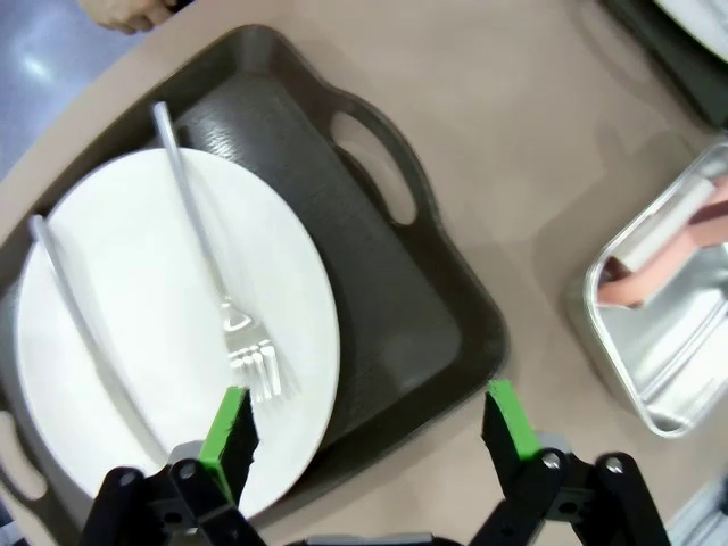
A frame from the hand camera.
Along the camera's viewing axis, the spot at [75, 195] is 24.5 centimetres out.
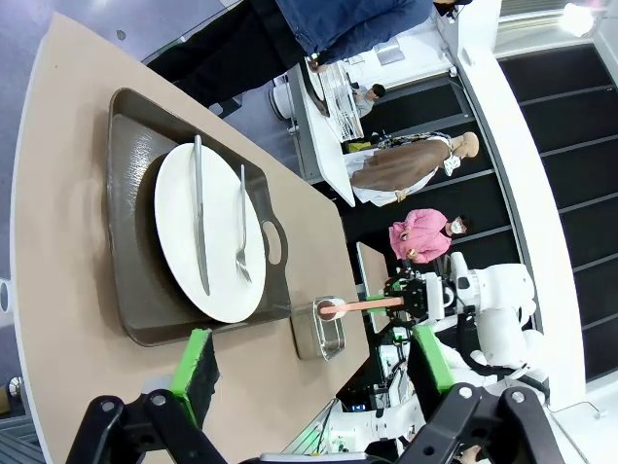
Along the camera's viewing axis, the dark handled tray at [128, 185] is 35.9 centimetres out.
